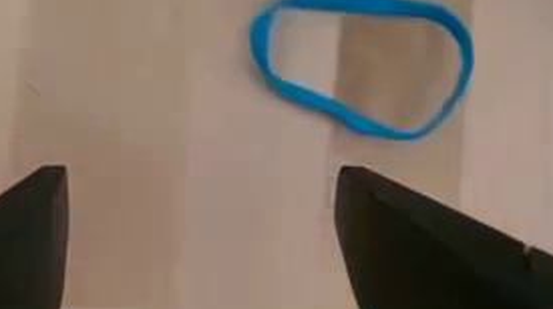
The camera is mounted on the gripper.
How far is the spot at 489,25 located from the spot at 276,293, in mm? 111
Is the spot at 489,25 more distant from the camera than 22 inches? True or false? false
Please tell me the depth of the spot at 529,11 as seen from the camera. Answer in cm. 23.2
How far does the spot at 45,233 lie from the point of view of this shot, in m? 0.085
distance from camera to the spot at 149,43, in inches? 7.0
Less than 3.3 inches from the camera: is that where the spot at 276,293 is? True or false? false
